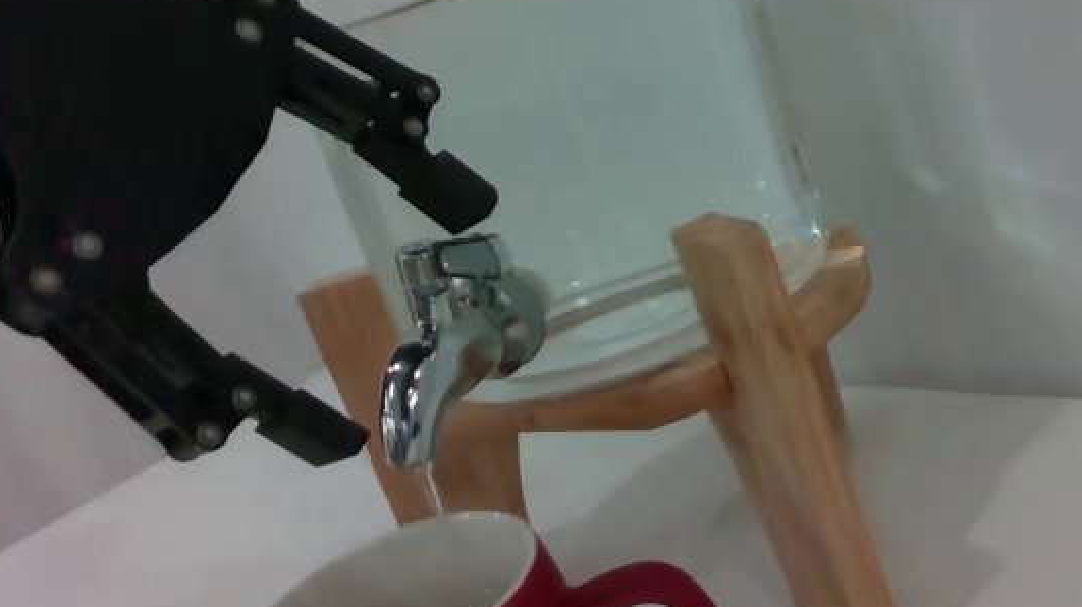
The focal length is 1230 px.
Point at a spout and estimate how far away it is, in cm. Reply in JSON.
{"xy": [435, 369], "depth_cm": 33.5}
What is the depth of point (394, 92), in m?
0.287
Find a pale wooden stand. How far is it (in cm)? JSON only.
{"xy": [765, 379], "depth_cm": 33.8}
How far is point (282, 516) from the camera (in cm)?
65.9
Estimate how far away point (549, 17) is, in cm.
35.2
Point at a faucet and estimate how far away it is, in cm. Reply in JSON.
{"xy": [479, 314], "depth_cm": 34.9}
